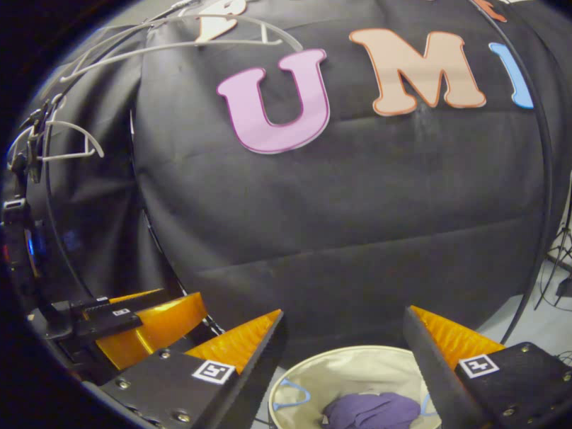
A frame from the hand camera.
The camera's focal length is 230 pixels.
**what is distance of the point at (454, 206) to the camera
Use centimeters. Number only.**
46.0

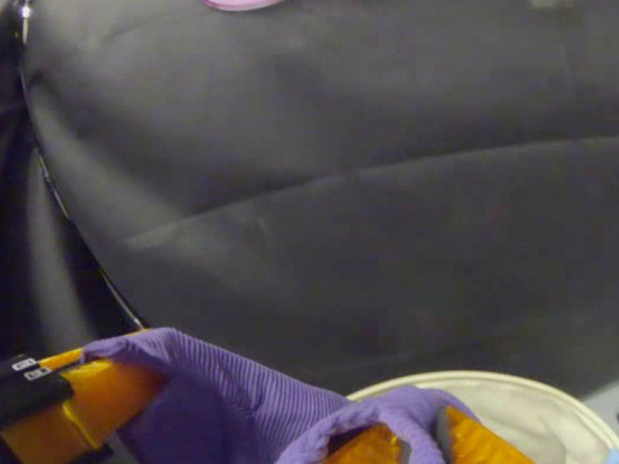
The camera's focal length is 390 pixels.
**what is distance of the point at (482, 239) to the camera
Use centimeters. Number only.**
47.8

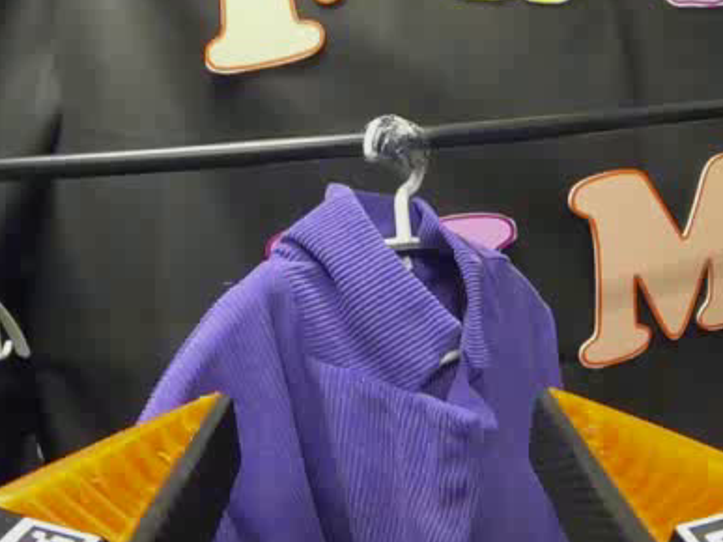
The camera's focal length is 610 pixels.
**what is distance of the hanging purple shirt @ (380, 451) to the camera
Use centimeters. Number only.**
29.7

